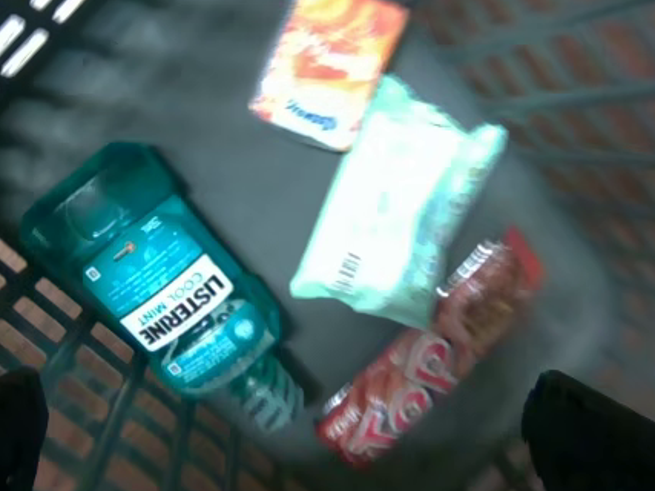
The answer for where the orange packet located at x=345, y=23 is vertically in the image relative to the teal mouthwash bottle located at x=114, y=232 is up.
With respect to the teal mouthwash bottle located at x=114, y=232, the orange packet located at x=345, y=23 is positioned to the right in the frame.
